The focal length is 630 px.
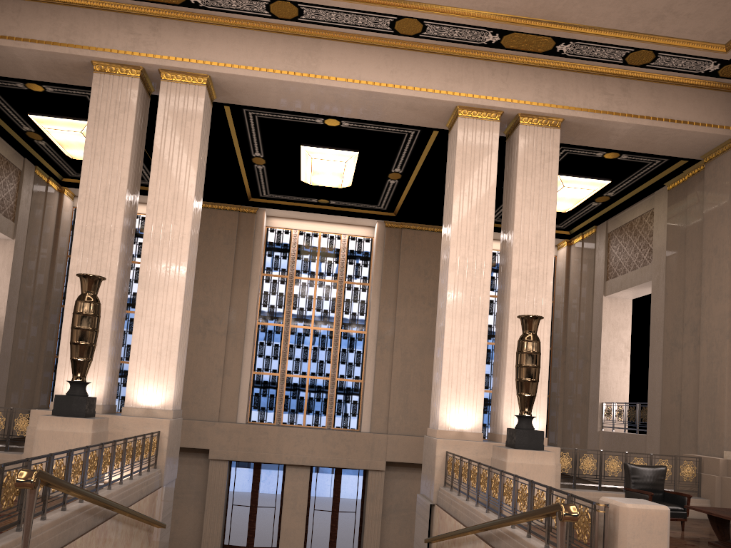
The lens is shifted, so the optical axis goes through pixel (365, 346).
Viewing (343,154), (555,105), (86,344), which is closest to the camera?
(86,344)

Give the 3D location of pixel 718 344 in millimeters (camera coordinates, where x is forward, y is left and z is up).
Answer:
(10607, -5954, 32)

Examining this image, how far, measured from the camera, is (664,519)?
4562mm

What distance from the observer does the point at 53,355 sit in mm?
16324

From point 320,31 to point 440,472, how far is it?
714 centimetres

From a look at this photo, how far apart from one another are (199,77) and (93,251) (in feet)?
10.5

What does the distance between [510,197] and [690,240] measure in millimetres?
3959

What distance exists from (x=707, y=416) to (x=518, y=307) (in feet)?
12.8

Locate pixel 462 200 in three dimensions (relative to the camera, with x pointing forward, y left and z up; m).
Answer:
(10.17, -1.58, 2.36)

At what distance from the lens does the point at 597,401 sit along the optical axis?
49.6ft

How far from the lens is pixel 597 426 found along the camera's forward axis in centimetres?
1504

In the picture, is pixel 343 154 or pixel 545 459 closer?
pixel 545 459

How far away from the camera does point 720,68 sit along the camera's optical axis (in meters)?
10.2

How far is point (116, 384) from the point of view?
32.7ft

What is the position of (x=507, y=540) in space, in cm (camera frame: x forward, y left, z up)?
(624, -141, -193)

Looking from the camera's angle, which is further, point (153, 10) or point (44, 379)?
point (44, 379)

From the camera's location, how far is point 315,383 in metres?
17.0

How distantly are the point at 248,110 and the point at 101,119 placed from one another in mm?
2667

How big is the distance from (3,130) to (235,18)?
6228 millimetres

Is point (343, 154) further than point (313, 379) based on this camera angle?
No

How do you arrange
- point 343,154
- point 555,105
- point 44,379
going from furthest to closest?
point 44,379, point 343,154, point 555,105

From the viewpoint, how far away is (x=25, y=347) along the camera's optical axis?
1497 cm

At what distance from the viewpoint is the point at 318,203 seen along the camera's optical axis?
16.4 meters
